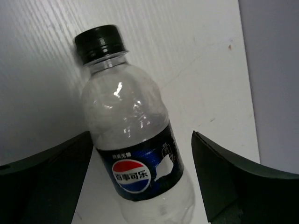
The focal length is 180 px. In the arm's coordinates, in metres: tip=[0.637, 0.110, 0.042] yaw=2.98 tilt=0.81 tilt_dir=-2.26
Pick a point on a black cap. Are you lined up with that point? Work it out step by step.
Black cap: at (99, 44)
Where the gripper would land if lowered straight down: (141, 135)
Gap right in the picture ≈ -0.034 m
Gap up in the picture ≈ 0.065 m
Picture right, in the arm's axes = (cos(yaw), sin(yaw)) = (cos(2.98), sin(2.98)) = (-0.987, 0.161)
Picture up, in the arm's axes = (-sin(yaw), cos(yaw)) = (-0.161, -0.987)
Move = gap right × picture right + gap up × picture up = -0.034 × (-0.987, 0.161) + 0.065 × (-0.161, -0.987) = (0.023, -0.070) m
Goal = tip + move = (0.637, 0.110) + (0.023, -0.070) = (0.660, 0.040) m
Length of the move = √(0.023² + (-0.070)²) = 0.074 m
Lined up (within 0.02 m)? 0.074 ≥ 0.02, so no
